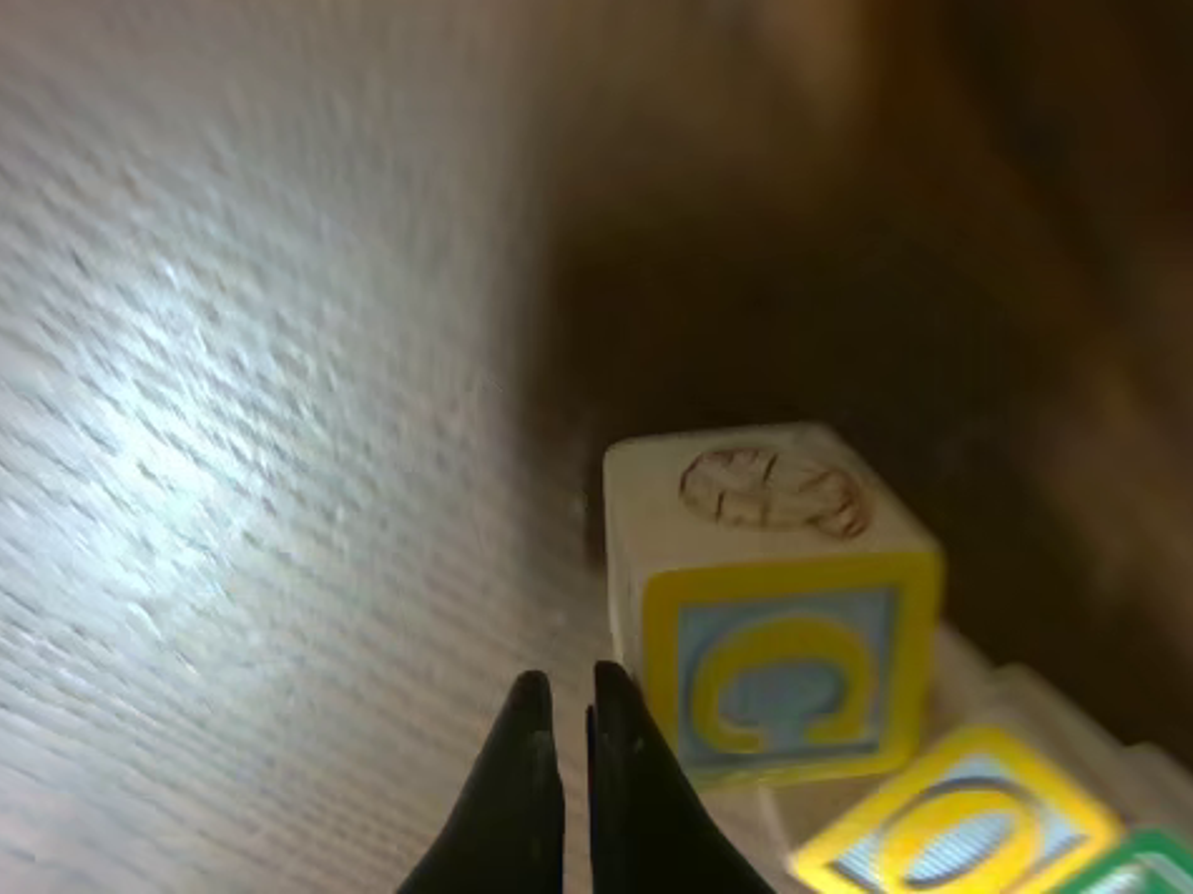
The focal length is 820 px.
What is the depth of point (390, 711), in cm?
12.2
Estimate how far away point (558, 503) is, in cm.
10.9
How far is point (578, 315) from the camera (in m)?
0.099
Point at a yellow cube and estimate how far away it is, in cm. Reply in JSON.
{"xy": [772, 556], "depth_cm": 8.4}
